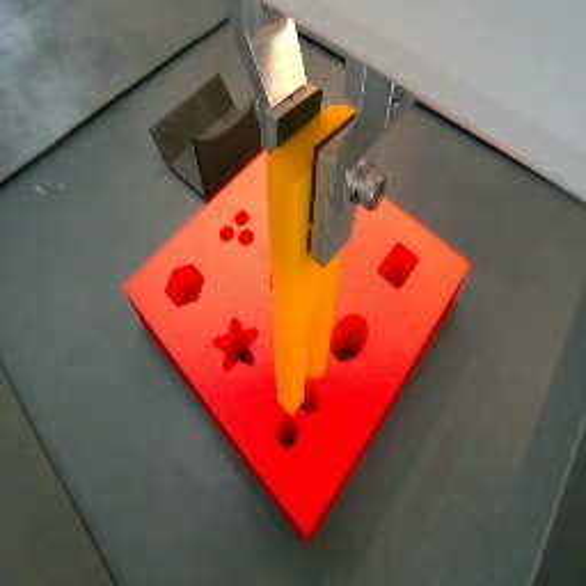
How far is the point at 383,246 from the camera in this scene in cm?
34.1

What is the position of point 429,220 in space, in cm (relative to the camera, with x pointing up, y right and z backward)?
(6.5, 16.6, -41.6)

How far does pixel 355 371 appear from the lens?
28.8cm

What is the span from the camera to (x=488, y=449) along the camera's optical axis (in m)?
0.31

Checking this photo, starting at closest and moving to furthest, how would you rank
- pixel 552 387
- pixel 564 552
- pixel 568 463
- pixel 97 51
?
pixel 564 552 < pixel 568 463 < pixel 552 387 < pixel 97 51

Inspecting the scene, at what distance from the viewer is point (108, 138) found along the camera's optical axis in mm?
499

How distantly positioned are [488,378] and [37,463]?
0.40 meters

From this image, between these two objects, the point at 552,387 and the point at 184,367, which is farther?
the point at 552,387

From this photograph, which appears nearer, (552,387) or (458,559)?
(458,559)

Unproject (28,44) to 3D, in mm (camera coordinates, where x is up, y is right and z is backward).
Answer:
(256, -350, -483)

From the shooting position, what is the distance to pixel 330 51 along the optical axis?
1.867 feet

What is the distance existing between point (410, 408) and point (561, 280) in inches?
8.09

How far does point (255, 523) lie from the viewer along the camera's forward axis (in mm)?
288

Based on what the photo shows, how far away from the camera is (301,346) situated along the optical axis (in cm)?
18.7

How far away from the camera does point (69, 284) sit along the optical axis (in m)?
0.40

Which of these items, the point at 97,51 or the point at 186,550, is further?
the point at 97,51

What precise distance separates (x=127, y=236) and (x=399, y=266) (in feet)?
1.01

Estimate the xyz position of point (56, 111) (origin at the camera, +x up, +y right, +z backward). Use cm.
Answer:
(19.3, -32.0, -49.4)

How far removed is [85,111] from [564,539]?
0.65 m

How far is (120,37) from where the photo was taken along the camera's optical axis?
1.750 ft

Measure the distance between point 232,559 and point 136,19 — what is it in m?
0.58

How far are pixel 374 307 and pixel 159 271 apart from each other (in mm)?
200

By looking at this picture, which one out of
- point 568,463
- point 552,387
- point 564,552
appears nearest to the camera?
point 564,552
